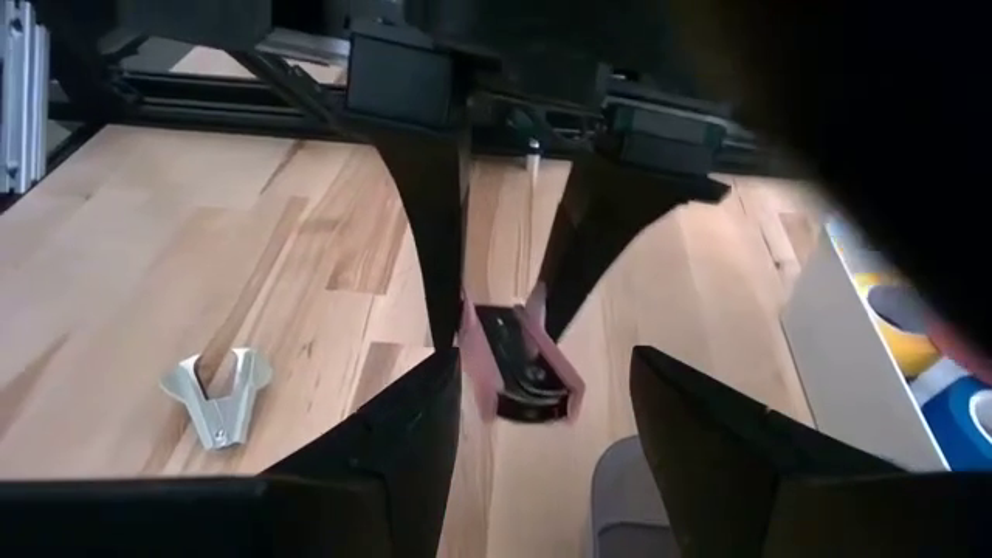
Question: What is the two-direction offset between the gripper axis and the silver stapler remover (mm)? Return JSON. Use signs: + is right and up.
Answer: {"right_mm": -167, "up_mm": -109}

Question: What's the approach distance from the fingertips to the silver stapler remover (mm)? Return JSON.
Answer: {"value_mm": 135}

